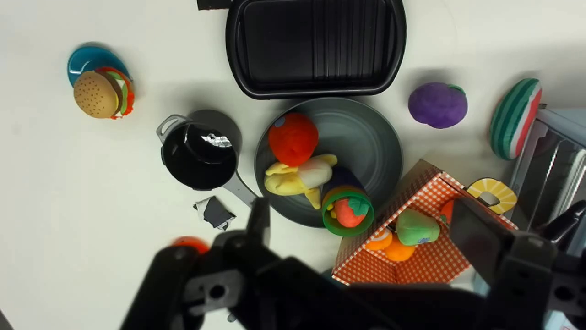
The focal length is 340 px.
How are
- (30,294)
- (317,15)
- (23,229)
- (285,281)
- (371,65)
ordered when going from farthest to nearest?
(30,294) → (23,229) → (371,65) → (317,15) → (285,281)

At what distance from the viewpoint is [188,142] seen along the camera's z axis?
1.892ft

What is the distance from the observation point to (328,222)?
0.526m

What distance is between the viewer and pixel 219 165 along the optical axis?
0.570 meters

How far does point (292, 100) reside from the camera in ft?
1.791

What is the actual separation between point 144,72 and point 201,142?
0.139 meters

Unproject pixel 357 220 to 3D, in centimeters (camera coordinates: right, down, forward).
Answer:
(9.6, 8.1, 50.9)

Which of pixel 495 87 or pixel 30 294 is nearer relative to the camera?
pixel 495 87

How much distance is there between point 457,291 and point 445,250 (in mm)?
581

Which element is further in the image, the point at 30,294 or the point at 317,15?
the point at 30,294

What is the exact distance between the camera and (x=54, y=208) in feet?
2.169

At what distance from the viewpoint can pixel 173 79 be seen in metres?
0.534

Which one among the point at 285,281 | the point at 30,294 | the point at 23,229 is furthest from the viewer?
the point at 30,294

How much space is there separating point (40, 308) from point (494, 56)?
42.46 inches

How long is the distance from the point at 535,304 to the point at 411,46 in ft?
1.606

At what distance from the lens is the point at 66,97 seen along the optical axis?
55.2 centimetres

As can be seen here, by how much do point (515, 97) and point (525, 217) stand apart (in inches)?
7.78

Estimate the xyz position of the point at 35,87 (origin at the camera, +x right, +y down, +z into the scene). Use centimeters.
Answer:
(-42.0, -12.8, 54.6)

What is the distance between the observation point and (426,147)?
0.582m

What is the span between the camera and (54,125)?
57.6cm

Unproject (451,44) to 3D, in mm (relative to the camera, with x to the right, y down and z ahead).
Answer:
(234, -182, 502)

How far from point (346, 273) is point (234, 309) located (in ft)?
1.754
